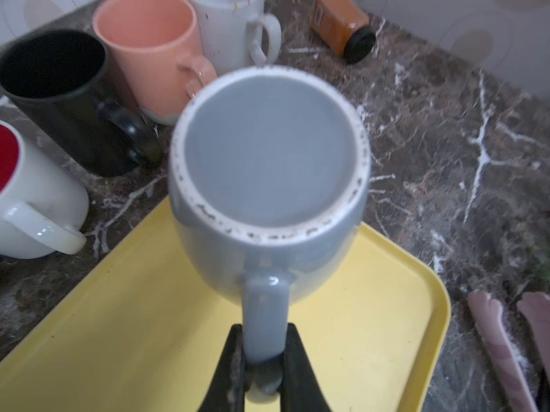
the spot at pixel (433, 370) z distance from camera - 19.1 centimeters
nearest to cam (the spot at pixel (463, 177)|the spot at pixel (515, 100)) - the spot at pixel (463, 177)
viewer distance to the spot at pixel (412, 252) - 24.6 centimeters
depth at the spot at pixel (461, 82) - 35.9 centimeters
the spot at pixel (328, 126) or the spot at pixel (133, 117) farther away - the spot at pixel (133, 117)
